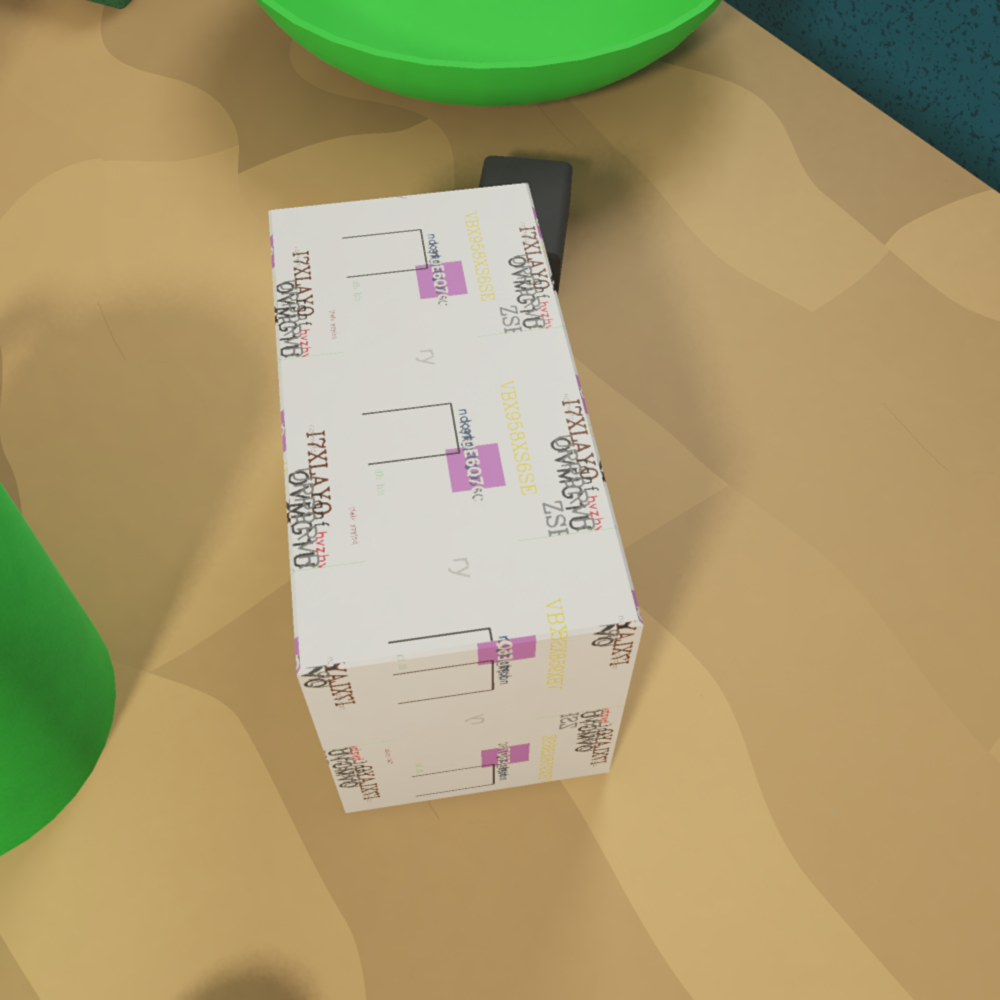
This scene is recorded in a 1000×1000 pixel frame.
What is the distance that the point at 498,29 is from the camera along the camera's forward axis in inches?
16.75

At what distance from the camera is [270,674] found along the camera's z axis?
27.7 centimetres

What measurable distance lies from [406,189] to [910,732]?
23.9cm

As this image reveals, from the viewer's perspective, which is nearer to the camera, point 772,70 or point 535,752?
point 535,752

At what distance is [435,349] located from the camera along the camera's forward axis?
0.774 feet

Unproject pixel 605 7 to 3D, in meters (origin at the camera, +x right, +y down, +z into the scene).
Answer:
(0.042, -0.194, 0.433)

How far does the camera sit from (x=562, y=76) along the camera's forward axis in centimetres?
35.2

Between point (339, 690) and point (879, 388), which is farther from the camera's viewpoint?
point (879, 388)

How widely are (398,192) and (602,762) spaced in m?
0.22

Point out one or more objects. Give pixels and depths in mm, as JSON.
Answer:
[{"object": "box", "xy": [444, 502], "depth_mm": 214}]

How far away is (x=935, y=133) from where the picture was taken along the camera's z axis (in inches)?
25.23

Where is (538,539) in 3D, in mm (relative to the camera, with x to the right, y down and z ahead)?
(7, 8, 209)

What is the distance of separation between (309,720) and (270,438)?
3.52 inches

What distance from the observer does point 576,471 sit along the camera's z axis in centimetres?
21.8

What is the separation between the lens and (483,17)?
0.43m

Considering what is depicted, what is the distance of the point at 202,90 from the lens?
0.41 metres

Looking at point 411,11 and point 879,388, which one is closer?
point 879,388

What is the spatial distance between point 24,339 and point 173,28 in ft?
0.54
